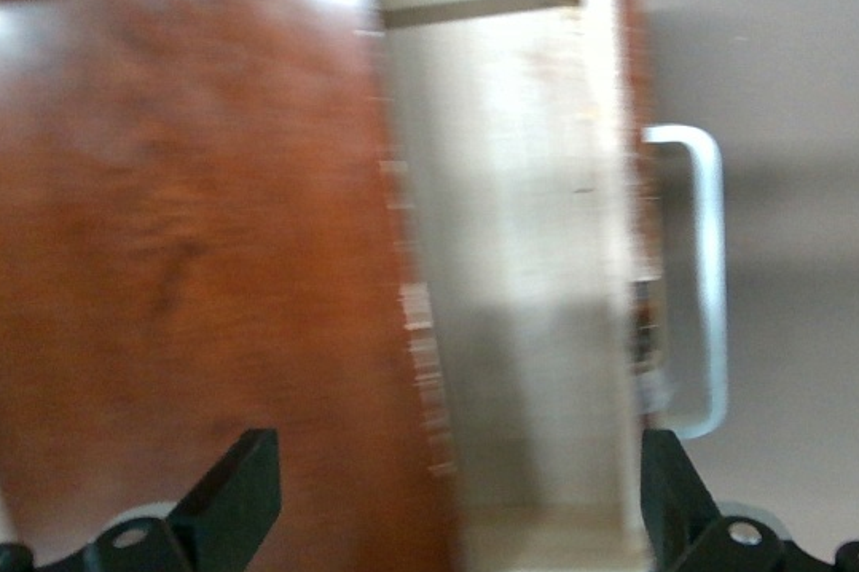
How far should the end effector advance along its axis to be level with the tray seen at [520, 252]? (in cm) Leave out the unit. 17.7
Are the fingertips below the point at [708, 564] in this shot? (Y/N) N
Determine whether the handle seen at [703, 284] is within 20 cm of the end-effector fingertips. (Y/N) N
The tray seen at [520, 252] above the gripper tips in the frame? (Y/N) Y
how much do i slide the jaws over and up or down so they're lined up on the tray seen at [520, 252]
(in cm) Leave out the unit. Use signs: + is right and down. (2.1, -2.4)
